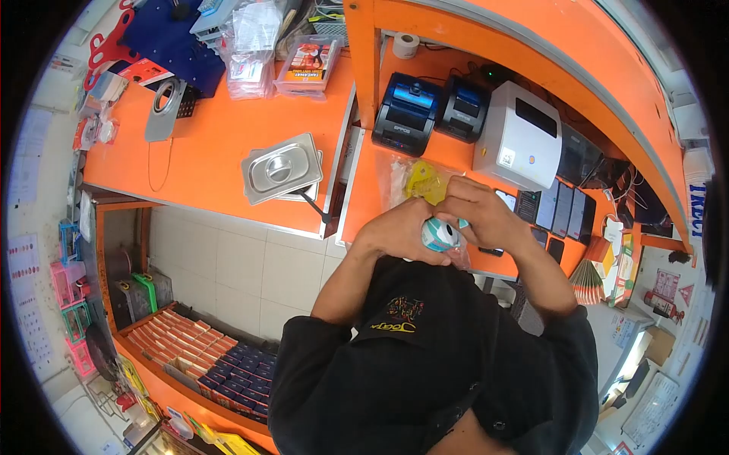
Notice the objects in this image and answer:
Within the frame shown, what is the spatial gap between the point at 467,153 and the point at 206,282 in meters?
1.77

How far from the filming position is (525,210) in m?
0.54

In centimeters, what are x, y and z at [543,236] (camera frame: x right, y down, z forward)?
(52.7, 0.7, 54.1)

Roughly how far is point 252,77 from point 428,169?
505 millimetres

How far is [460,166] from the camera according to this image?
1.758 feet

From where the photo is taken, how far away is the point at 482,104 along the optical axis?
1.485 ft

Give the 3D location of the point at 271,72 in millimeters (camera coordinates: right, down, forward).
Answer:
(-251, -433, 480)

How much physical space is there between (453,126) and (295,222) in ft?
2.16

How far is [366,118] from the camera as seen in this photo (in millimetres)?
536

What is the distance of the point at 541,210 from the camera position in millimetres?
533

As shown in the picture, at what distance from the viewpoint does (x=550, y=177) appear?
392 millimetres

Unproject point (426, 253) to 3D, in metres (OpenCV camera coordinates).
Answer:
(0.083, 0.027, 0.306)

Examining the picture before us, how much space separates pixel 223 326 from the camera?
1429 mm

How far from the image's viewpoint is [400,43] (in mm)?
455

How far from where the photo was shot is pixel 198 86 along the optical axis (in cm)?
48.6
